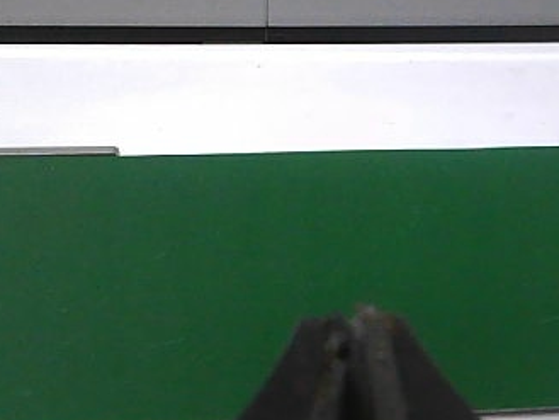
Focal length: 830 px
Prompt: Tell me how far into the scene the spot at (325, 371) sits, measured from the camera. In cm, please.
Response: Depth: 10cm.

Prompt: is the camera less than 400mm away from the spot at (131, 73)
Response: no

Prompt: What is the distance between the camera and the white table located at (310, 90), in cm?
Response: It's roughly 56cm from the lens.

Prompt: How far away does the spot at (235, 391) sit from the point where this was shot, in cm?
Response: Close to 32cm.

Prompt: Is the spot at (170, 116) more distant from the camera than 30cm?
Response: yes

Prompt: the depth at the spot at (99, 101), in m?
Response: Close to 0.55m.

